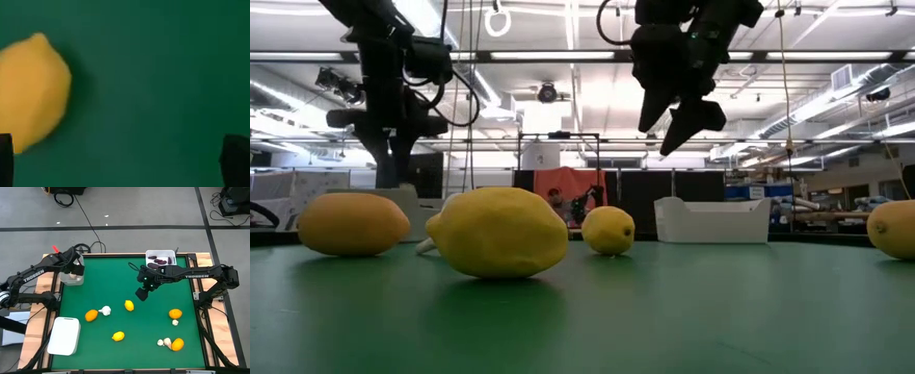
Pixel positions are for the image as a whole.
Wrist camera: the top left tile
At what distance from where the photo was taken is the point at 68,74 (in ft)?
0.739

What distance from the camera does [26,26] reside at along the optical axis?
0.257m

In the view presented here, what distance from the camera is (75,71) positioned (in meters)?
0.250

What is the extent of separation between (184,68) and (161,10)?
1.50 inches

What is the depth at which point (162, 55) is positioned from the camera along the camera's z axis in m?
0.240

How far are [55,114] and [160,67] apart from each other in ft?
0.223

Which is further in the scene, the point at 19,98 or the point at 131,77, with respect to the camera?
the point at 131,77

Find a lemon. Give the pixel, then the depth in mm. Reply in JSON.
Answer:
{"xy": [22, 92], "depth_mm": 205}

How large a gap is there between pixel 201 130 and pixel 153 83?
3.8cm

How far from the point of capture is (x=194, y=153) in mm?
236

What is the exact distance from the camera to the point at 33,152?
25.3 centimetres

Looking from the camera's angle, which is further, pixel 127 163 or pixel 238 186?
pixel 127 163

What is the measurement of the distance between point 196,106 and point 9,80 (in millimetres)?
107

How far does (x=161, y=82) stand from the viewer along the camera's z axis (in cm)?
24.0

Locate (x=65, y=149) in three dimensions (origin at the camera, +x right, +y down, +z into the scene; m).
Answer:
(-0.038, 0.035, 0.249)

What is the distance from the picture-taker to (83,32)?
0.818ft

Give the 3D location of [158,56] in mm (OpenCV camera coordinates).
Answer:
(19, -22, 241)
